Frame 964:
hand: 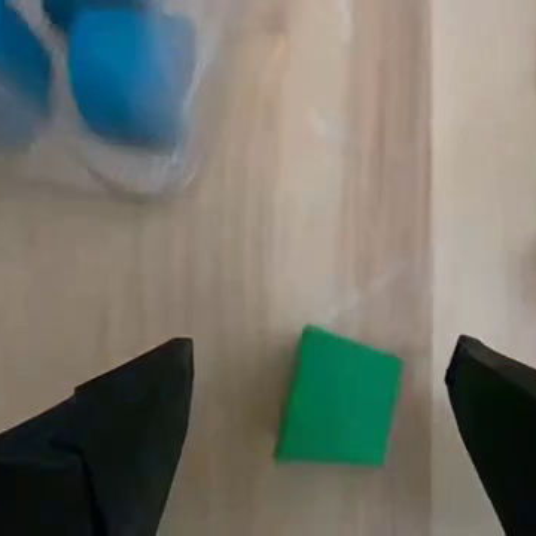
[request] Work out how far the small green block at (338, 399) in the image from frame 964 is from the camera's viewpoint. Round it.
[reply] 0.12 m
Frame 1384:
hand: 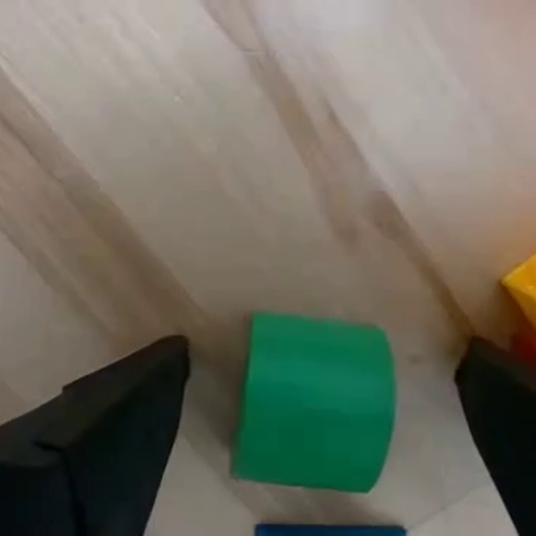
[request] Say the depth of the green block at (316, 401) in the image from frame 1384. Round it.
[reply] 0.09 m
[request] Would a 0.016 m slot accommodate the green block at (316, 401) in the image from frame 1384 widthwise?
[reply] no
